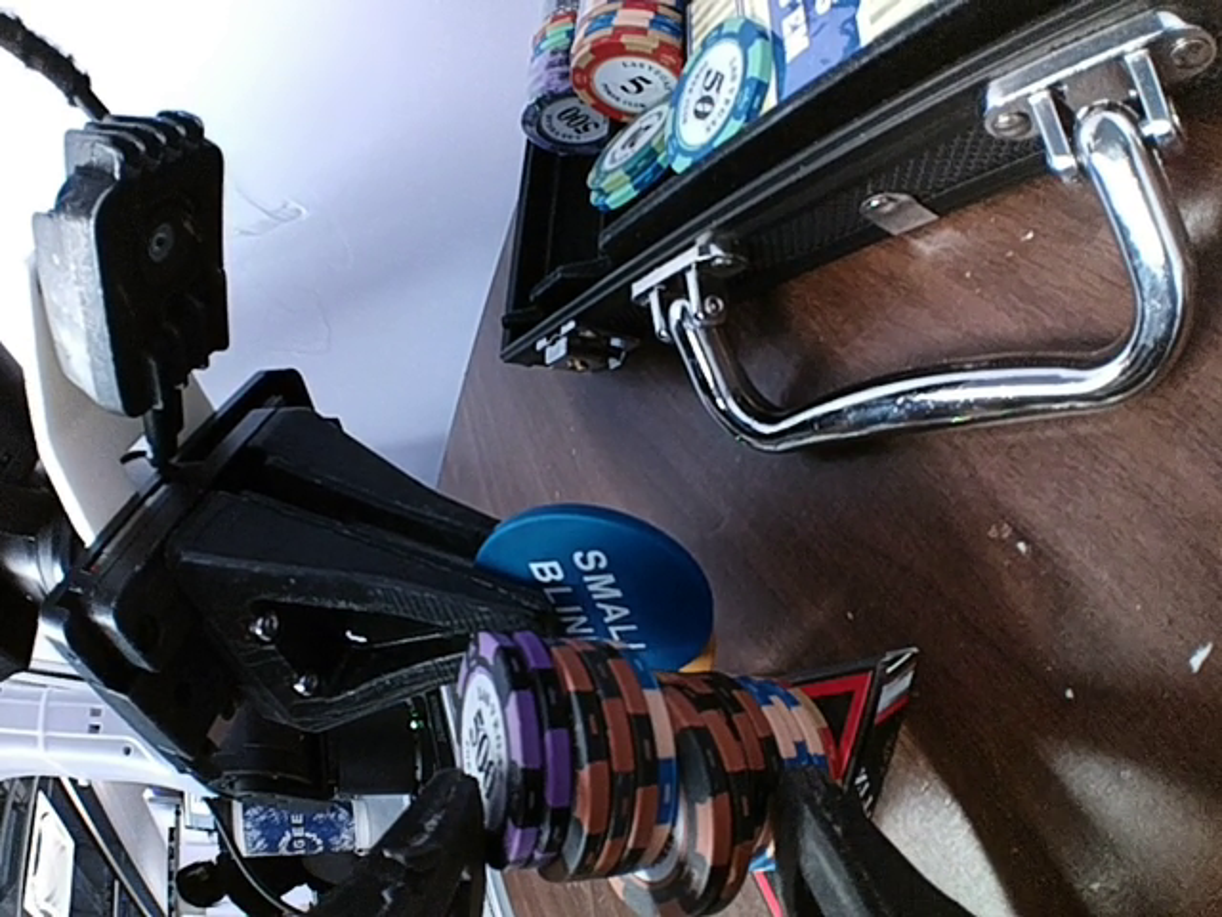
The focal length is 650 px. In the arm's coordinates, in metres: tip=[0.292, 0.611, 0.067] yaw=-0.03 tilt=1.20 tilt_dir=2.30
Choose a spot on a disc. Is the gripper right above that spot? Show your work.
Disc: at (503, 744)
Going straight down, the gripper lands at: (630, 800)
Error right in the image ≈ 0.004 m
Error up in the image ≈ 0.011 m
Image right, in the arm's axes = (cos(yaw), sin(yaw)) = (cos(-0.03), sin(-0.03)) = (1.000, -0.030)
Image up, in the arm's axes = (-sin(yaw), cos(yaw)) = (0.030, 1.000)
Move = error right × image right + error up × image up = 0.004 × (1.000, -0.030) + 0.011 × (0.030, 1.000) = (0.004, 0.011) m
Target = tip + move = (0.292, 0.611) + (0.004, 0.011) = (0.296, 0.622) m
Distance to move = √(0.004² + 0.011²) = 0.012 m
Lined up (within 0.02 m)? 0.012 < 0.02, so yes
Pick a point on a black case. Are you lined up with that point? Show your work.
Black case: at (892, 123)
Going straight down, the gripper lands at: (630, 800)
Error right in the image ≈ 0.058 m
Error up in the image ≈ 0.092 m
Image right, in the arm's axes = (cos(yaw), sin(yaw)) = (cos(-0.03), sin(-0.03)) = (1.000, -0.030)
Image up, in the arm's axes = (-sin(yaw), cos(yaw)) = (0.030, 1.000)
Move = error right × image right + error up × image up = 0.058 × (1.000, -0.030) + 0.092 × (0.030, 1.000) = (0.061, 0.090) m
Target = tip + move = (0.292, 0.611) + (0.061, 0.090) = (0.353, 0.701) m
Distance to move = √(0.061² + 0.090²) = 0.109 m
Lined up (within 0.02 m)? 0.109 ≥ 0.02, so no
